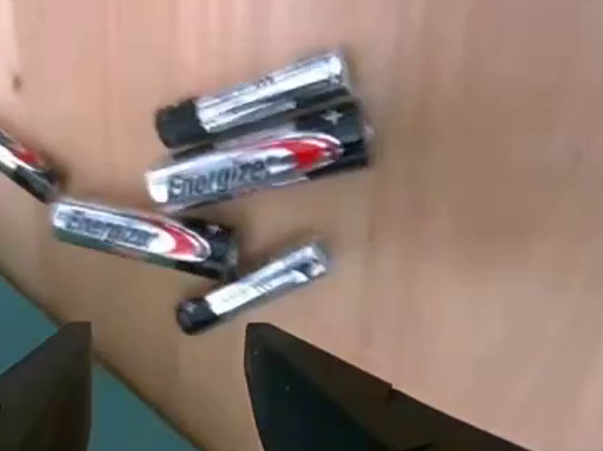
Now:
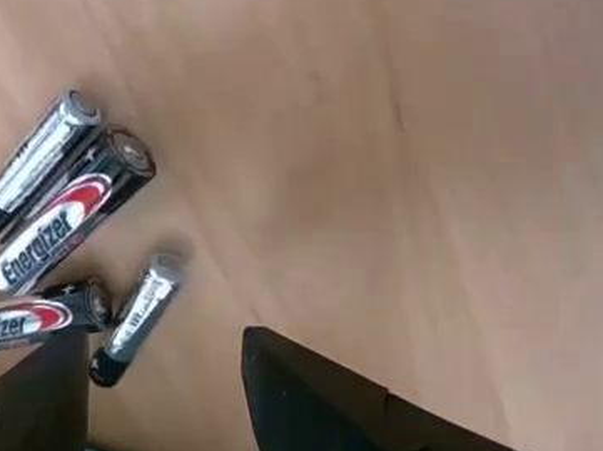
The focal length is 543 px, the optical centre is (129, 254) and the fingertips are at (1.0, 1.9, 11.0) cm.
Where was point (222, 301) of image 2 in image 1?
[341, 309]
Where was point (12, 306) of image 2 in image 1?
[149, 219]
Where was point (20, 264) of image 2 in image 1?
[193, 185]
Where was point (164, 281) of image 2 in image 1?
[315, 263]
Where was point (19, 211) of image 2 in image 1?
[217, 135]
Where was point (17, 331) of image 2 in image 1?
[142, 244]
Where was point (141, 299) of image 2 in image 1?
[274, 268]
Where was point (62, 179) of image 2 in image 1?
[285, 126]
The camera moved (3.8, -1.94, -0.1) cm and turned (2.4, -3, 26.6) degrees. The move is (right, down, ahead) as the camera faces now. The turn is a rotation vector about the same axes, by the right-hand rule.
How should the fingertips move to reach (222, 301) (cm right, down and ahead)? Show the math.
Match in image 1: (341, 309)
Lens distortion: small
With the camera's turn undone = (341, 309) rotated by (-2.4, 3, -26.6) degrees = (381, 223)
Shift in x = 381 - 222 = 159 px
Pixels from centre = 381 - 129 = 252 px
Depth = (focal length * move right - pixels from centre * move ahead) / shift = (543 * 3.8 - 252 * (-0.1)) / 159 = (2063.4 - (-25.2)) / 159 = 2088.6 / 159 = 13.1 cm
Right of the camera = (x - centre x) * depth / focal length = (222 - 129) * 13.1 / 543 = 2.2 cm
Down from the camera = (y - centre y) * depth / focal length = (301 - 254) * 13.1 / 543 = 1.1 cm
From the fingertips = (right, down, depth) - fingertips = (2.2, 1.1, 13.1) - (1.0, 1.9, 11.0) = (1.2, -0.8, 2.1) cm
Would the fingertips close on that exact spot? no
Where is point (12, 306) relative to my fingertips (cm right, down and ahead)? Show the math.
Match in image 1: (149, 219)
Lens distortion: small
With the camera's turn undone = (149, 219) rotated by (-2.4, 3, -26.6) degrees = (164, 229)
Shift in x = 164 - 12 = 152 px
Pixels from centre = 164 - 129 = 35 px
Depth = (focal length * move right - pixels from centre * move ahead) / shift = (543 * 3.8 - 35 * (-0.1)) / 152 = (2063.4 - (-3.5)) / 152 = 2066.9 / 152 = 13.6 cm
Right of the camera = (x - centre x) * depth / focal length = (12 - 129) * 13.6 / 543 = -2.9 cm
Down from the camera = (y - centre y) * depth / focal length = (306 - 254) * 13.6 / 543 = 1.3 cm
From the fingertips = (right, down, depth) - fingertips = (-2.9, 1.3, 13.6) - (1.0, 1.9, 11.0) = (-3.9, -0.6, 2.6) cm
Would the fingertips close on that exact spot? no
